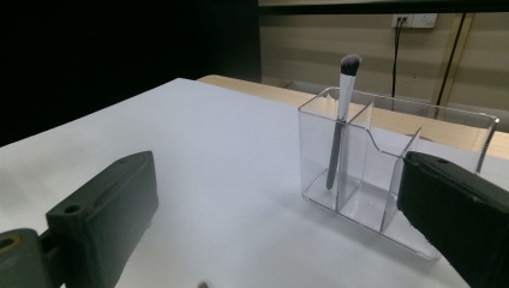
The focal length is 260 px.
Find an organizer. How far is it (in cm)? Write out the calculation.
Position in the image: (393, 126)
Endpoints: (351, 220), (407, 101)
Size in pixels = sqrt((407 - 351)^2 + (220 - 101)^2) = 132 px
True size: about 11.4 cm
Depth = focal length * true size / size in pixels = 260 * 11.4 / 132 = 22.5 cm
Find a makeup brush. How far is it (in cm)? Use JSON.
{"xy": [351, 61], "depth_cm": 16.2}
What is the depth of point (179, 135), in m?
0.417
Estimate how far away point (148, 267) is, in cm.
22.6
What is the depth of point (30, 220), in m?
0.290
